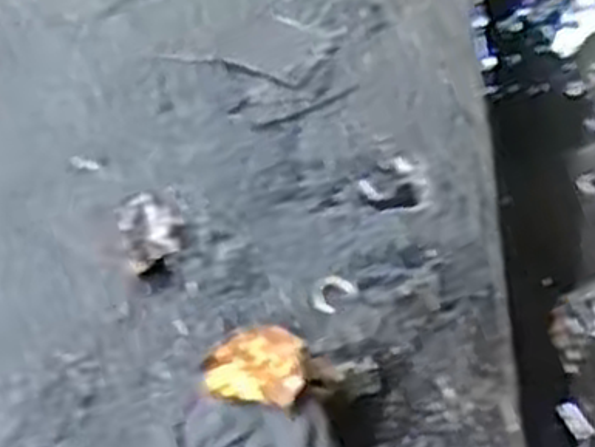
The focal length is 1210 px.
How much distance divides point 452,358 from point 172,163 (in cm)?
22.2

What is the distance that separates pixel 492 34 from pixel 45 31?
0.993ft

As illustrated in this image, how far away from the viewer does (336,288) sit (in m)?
0.682

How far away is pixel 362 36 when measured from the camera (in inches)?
31.76

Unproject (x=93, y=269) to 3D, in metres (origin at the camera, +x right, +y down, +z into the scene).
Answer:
(-0.115, 0.027, 0.714)

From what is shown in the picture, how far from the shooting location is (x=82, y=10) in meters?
0.863

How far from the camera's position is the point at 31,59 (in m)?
0.845

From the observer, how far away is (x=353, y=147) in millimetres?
749

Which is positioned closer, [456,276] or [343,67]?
[456,276]

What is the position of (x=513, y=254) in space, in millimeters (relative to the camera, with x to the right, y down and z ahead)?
(121, 17, 670)

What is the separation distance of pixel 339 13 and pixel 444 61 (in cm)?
8.6

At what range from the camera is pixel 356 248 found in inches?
27.49

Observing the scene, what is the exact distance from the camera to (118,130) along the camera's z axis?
77.6cm

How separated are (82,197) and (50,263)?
5.1cm

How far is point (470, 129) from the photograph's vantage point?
0.742m

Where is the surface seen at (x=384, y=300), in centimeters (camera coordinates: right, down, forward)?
(4.8, 4.3, 67.5)

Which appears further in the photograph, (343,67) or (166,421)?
(343,67)

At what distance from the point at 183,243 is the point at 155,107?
0.355 feet

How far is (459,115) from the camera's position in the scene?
751 millimetres

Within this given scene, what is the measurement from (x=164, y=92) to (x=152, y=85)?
0.010 metres
